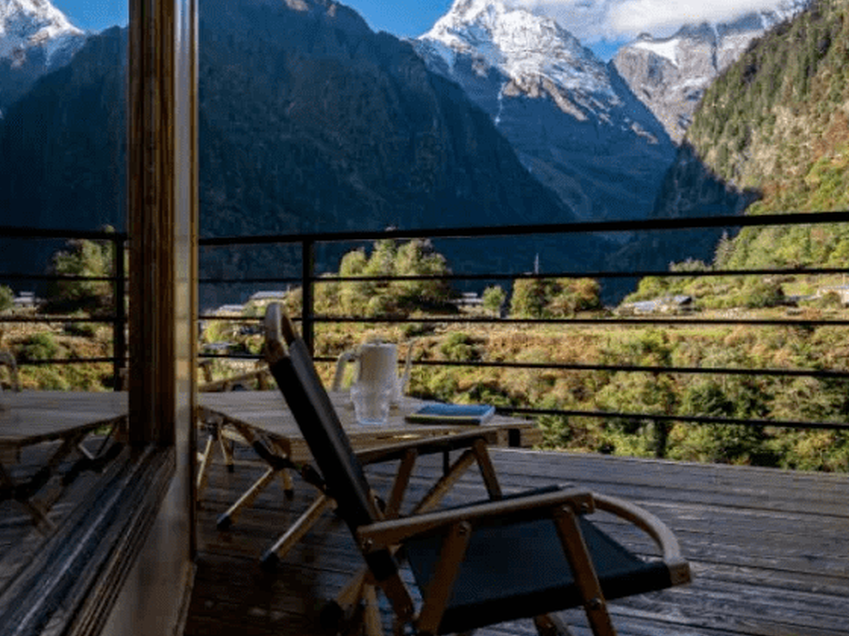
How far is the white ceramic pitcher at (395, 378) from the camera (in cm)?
231.2
